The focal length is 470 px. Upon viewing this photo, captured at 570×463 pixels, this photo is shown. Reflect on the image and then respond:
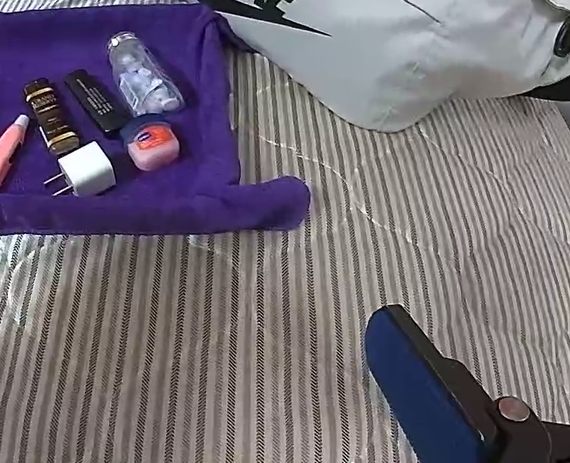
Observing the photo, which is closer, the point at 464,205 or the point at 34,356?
the point at 34,356

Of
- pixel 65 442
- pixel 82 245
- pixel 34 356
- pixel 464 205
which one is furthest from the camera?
pixel 464 205

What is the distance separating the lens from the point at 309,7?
31.2 centimetres

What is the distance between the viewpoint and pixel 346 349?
277 mm

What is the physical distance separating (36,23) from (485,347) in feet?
1.458

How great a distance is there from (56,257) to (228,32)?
0.238 m

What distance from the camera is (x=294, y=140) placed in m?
0.354

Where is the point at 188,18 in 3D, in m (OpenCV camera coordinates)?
(-0.077, -0.181, 0.360)

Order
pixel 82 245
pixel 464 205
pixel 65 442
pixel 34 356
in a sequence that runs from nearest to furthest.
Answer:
pixel 65 442, pixel 34 356, pixel 82 245, pixel 464 205

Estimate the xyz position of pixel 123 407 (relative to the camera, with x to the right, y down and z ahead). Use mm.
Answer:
(-84, 100, 234)

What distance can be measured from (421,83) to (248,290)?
18.7 cm

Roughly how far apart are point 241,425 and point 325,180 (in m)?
0.181

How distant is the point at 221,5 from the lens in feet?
1.174

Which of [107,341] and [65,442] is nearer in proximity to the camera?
[65,442]

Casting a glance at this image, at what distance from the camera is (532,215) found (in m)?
0.361

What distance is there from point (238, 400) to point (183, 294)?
0.073 metres

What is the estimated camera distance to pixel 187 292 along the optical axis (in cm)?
27.7

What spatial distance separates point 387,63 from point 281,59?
0.319 ft

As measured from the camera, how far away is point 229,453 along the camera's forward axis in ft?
0.762

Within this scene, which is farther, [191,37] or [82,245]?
[191,37]

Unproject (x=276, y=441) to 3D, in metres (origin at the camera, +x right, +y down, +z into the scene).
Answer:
(0.001, 0.116, 0.240)

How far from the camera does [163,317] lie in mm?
266

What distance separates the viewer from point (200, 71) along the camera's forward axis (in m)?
0.342
